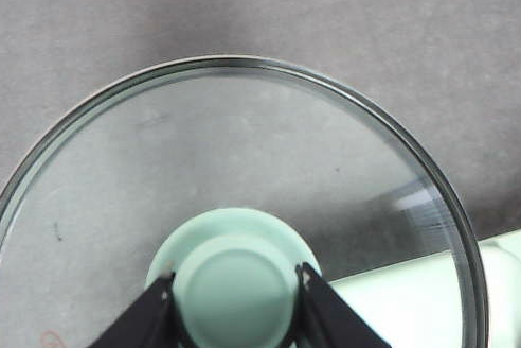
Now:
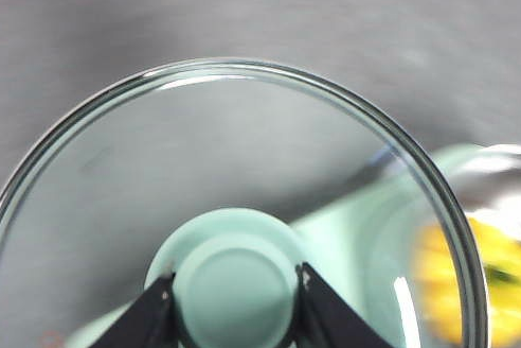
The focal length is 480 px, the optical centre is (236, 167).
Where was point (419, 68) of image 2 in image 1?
out of view
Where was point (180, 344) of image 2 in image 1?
moved
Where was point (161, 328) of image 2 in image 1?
on the gripper
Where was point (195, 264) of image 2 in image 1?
moved
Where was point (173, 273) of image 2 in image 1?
on the gripper
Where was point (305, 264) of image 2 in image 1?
on the gripper
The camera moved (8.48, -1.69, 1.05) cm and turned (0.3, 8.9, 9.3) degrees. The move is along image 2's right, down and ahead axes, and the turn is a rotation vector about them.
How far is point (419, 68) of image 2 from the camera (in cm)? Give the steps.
Same point in image 1: out of view, so can't triangulate
Depth by eye: about 45.2 cm
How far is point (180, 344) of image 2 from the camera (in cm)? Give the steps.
Same point in image 1: it moved, so can't triangulate
Depth by eye: about 11.2 cm
